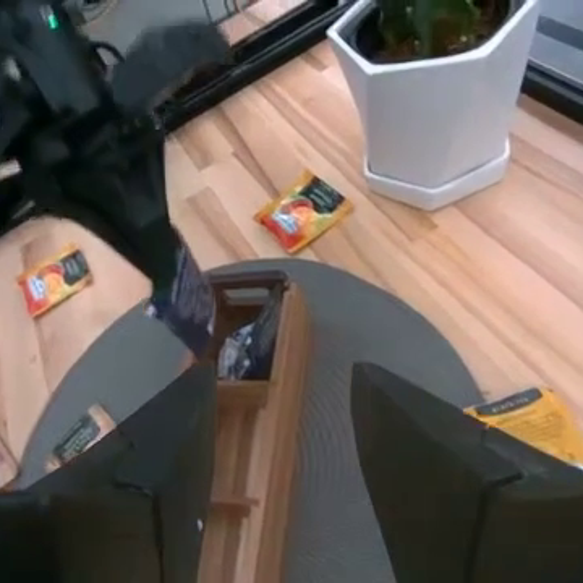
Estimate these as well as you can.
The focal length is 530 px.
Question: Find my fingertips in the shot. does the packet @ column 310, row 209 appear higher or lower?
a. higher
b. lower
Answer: a

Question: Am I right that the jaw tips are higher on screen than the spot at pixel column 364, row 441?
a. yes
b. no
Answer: a

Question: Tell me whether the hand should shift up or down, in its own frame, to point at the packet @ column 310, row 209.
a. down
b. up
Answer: a

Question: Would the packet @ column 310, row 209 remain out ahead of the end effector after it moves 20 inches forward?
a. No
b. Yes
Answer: a

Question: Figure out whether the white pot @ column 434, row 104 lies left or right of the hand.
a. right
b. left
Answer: a

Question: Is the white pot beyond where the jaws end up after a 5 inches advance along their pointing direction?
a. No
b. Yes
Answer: b

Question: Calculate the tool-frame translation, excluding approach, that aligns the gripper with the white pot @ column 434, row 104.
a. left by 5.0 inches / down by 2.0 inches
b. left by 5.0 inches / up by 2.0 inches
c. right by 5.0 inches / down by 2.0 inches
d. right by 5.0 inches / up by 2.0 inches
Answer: d

